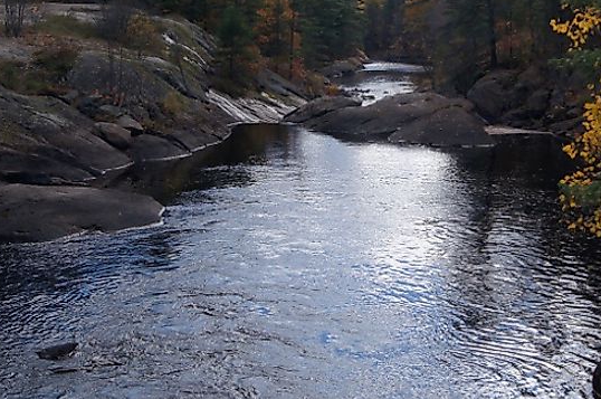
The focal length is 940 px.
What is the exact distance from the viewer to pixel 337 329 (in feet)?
74.1

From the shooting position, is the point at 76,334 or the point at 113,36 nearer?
the point at 76,334

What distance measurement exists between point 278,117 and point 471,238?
38.7m

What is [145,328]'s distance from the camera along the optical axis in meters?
22.6

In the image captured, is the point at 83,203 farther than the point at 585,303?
Yes

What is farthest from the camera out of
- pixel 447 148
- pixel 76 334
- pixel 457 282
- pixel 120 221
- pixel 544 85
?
pixel 544 85

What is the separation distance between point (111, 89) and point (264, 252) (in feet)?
85.1

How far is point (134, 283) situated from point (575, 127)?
36.1 meters

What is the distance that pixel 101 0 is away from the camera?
6957 cm

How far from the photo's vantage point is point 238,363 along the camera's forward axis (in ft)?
67.0

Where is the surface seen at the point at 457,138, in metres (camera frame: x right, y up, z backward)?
(9.26, 3.63, -54.76)

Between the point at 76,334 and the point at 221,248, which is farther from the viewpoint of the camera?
the point at 221,248

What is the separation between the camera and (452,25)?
73.8 m

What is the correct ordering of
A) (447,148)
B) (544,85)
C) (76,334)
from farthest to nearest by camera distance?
(544,85) → (447,148) → (76,334)

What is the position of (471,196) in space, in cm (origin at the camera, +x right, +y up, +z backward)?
(709, 15, -3849)

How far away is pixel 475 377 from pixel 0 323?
36.4 ft

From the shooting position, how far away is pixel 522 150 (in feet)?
167

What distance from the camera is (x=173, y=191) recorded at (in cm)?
3923

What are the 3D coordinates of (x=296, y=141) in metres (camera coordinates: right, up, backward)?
(-0.18, 3.46, -55.47)

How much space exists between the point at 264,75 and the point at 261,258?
48835mm

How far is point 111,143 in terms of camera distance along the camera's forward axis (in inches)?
1857

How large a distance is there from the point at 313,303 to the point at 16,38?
121 feet

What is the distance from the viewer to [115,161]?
149 feet
